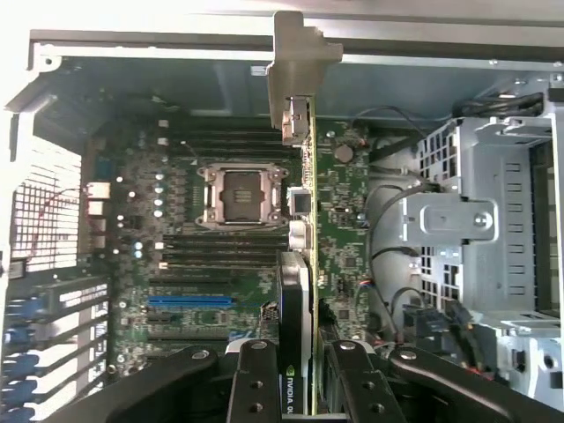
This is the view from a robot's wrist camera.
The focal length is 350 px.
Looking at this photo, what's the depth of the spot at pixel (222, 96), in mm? Its depth is about 347 mm.
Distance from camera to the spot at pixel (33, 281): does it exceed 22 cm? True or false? true
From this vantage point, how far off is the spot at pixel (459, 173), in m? It's roughly 0.322 m from the lens.
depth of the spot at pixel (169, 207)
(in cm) Approximately 38.7 cm.
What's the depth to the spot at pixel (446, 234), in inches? I'd estimate 12.4 in.
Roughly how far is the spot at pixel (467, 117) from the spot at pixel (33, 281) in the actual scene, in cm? ~40.5 cm
